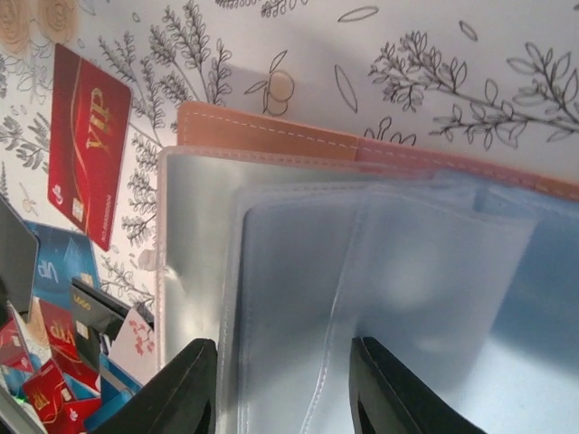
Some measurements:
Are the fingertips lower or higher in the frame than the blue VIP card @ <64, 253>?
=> Lower.
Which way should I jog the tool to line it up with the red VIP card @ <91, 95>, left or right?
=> Left.
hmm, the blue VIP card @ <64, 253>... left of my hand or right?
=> Left.
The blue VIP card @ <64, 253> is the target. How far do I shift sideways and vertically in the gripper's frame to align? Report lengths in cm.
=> 12.8 cm to the left, 4.0 cm down.
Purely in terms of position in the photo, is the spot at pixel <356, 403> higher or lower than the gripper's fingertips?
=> Lower.
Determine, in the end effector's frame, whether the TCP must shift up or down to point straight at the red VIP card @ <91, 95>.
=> Up.
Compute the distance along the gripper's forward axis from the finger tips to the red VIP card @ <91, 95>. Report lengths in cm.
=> Roughly 10.2 cm.
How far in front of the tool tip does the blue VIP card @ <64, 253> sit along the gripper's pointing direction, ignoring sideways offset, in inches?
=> Roughly 4.5 in.
